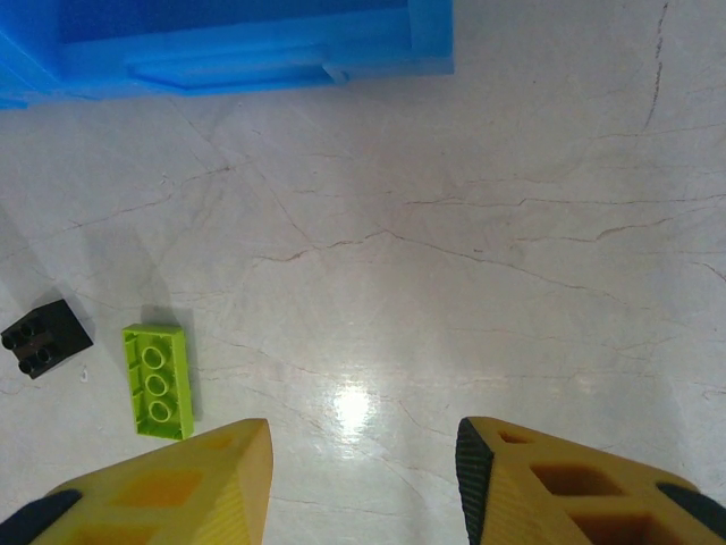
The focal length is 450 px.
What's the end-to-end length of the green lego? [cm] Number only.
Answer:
6.5
